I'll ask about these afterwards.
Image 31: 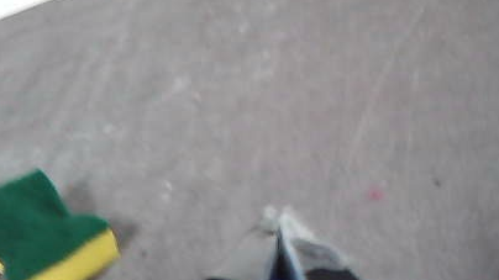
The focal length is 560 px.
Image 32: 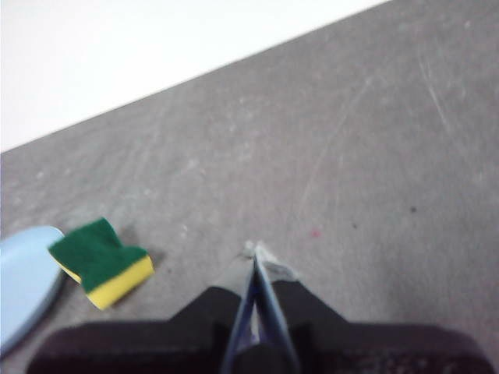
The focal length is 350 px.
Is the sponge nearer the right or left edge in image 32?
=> left
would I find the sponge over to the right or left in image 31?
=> left
